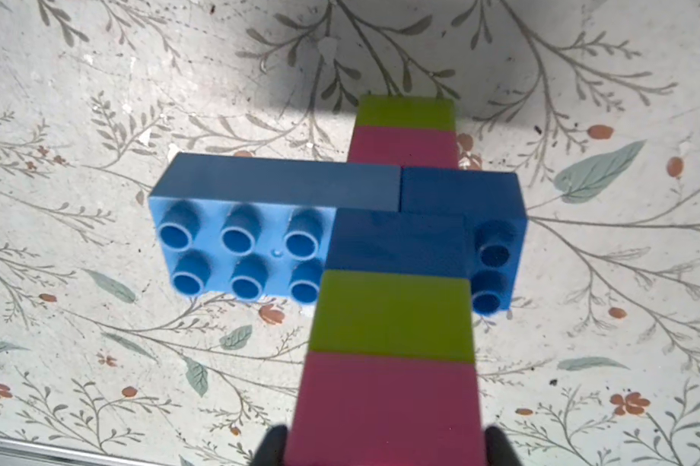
Prompt: Rotate this image 180 degrees: would the pink end brick at (400, 147) then appear lower than the lime-green brick at (385, 315)?
Response: Yes

Prompt: Flicking between left and right images of a stereo camera here, which would appear to jump more: the lime-green brick at (385, 315) or the pink end brick at (400, 147)?
Response: The lime-green brick

Prompt: To drag a selection box from the center of the pink end brick at (400, 147) to the center of the lime-green brick at (385, 315) in top-origin pixel coordinates, would the y displacement be negative or positive?
Response: Positive

